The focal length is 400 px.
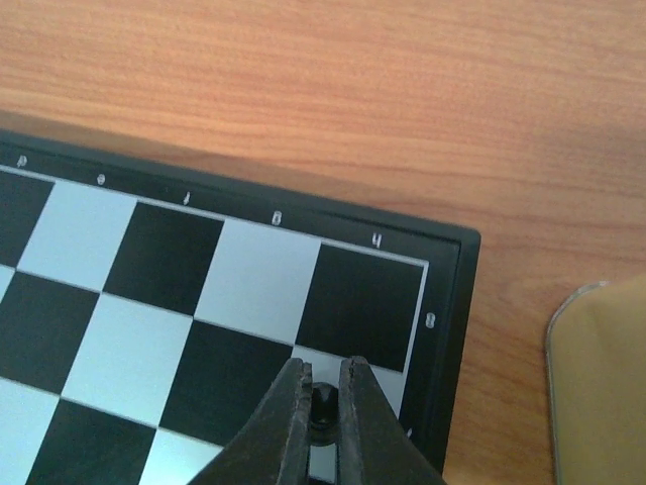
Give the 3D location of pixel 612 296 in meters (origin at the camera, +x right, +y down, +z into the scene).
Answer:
(0.071, 0.014, 0.096)

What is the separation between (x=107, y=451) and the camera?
0.109m

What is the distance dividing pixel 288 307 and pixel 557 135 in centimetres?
11.5

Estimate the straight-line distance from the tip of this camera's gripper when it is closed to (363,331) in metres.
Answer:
0.021

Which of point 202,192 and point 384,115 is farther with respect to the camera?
point 384,115

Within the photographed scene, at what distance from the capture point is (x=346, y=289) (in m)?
0.117

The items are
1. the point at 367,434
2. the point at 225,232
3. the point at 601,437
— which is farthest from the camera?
the point at 225,232

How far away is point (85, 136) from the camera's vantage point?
0.158 meters

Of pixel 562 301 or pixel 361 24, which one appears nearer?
pixel 562 301

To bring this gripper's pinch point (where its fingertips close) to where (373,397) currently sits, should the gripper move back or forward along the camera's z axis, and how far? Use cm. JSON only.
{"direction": "back", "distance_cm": 2.6}

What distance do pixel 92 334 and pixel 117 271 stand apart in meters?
0.020

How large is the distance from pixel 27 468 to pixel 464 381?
0.129 m

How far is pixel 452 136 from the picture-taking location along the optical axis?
0.478 feet

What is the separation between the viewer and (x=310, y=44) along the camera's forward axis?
0.531ft

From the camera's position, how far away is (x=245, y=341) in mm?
115

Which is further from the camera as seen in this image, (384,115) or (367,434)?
(384,115)

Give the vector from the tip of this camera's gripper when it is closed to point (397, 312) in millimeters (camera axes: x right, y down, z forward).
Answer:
(20, -12, 18)

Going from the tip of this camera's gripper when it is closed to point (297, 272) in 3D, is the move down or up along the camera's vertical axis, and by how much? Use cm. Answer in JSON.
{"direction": "up", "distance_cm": 2.3}

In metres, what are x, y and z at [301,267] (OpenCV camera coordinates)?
(-0.006, 0.008, 0.120)

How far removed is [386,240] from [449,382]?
0.044 meters

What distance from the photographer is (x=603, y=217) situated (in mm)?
133

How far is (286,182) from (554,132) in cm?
10.0

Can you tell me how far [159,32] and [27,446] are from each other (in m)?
0.160

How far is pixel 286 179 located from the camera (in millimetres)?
146

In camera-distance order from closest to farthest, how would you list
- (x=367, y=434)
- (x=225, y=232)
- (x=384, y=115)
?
(x=367, y=434), (x=225, y=232), (x=384, y=115)

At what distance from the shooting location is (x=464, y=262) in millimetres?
117

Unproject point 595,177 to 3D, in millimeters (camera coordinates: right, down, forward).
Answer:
(96, -22, 137)
